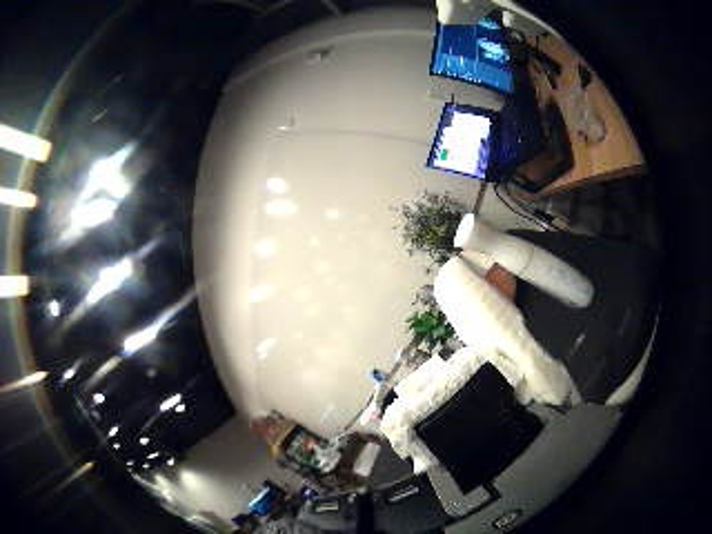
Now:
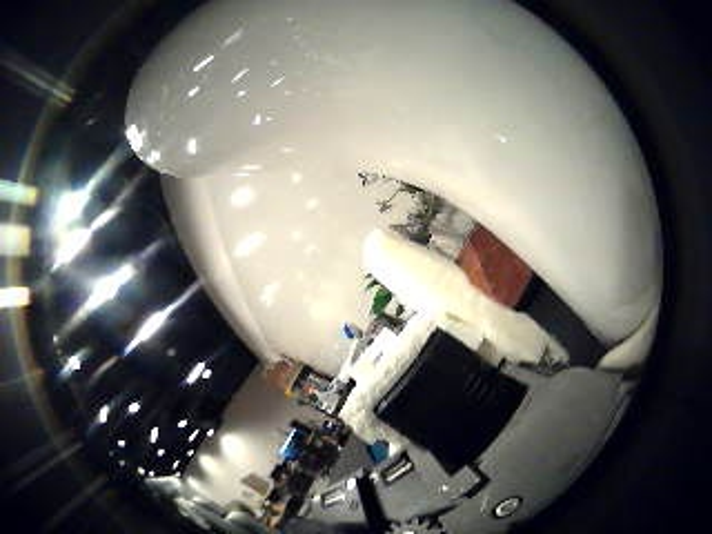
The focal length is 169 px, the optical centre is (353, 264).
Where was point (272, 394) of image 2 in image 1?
[250, 450]
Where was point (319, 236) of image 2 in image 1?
[357, 292]
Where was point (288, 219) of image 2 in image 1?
[332, 274]
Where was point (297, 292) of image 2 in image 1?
[318, 342]
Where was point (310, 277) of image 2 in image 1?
[338, 327]
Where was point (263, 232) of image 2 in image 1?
[302, 282]
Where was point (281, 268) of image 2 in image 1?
[309, 317]
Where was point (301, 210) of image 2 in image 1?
[347, 268]
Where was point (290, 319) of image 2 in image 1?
[299, 370]
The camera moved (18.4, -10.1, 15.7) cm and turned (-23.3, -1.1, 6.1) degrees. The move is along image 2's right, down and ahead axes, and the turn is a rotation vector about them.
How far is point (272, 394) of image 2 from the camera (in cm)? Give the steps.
In image 1: (250, 450)
Lens distortion: too large to triangulate
Estimated depth ~ 473.0 cm
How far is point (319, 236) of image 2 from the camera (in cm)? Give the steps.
In image 1: (357, 292)
Lens distortion: small
Without the rotation = (357, 292) rotated by (23.3, 1.1, -6.1) degrees = (360, 222)
Shift in x = 360 - 319 = 41 px
Pixels from centre = 360 - 353 = 7 px
Depth = (focal length * move right - pixels from centre * move ahead) / shift = (169 * 18.4 - 7 * 15.7) / 41 = (3109.6 - 109.9) / 41 = 2999.7 / 41 = 73.2 cm
